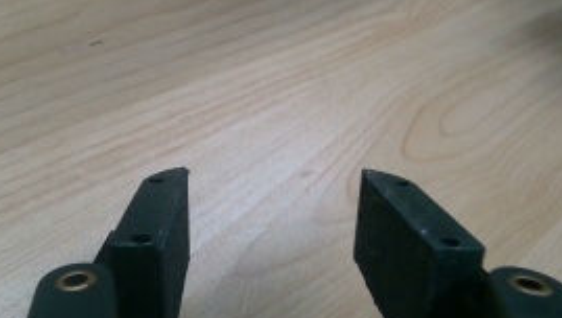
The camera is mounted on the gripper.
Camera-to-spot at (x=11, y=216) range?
12.0 centimeters.
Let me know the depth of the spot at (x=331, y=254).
13.3 centimeters.
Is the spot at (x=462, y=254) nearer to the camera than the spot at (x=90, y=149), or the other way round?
The spot at (x=462, y=254).
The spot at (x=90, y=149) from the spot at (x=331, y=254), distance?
8.2 centimeters.
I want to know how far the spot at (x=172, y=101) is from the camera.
15.9 centimeters.
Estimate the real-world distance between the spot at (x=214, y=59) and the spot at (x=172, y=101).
2.9 centimeters.
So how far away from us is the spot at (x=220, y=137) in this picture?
15.3 centimeters.
